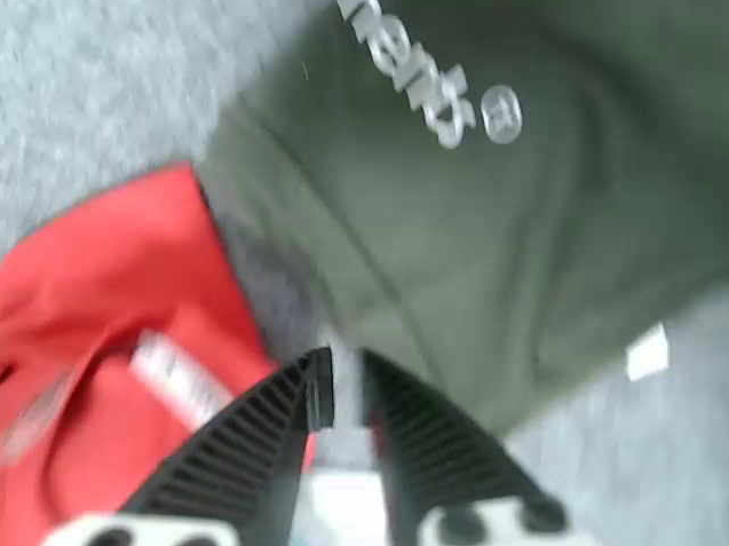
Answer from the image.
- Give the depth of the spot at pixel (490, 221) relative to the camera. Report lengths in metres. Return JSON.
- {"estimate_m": 0.191}
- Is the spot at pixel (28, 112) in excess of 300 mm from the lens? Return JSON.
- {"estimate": false}
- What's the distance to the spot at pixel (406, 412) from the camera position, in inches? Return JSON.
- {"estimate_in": 4.1}
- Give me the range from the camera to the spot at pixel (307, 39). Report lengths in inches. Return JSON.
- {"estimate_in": 7.3}
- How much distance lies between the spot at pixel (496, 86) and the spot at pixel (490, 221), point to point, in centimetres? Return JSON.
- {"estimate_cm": 4.7}
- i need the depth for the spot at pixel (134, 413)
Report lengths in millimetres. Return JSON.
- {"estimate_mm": 150}
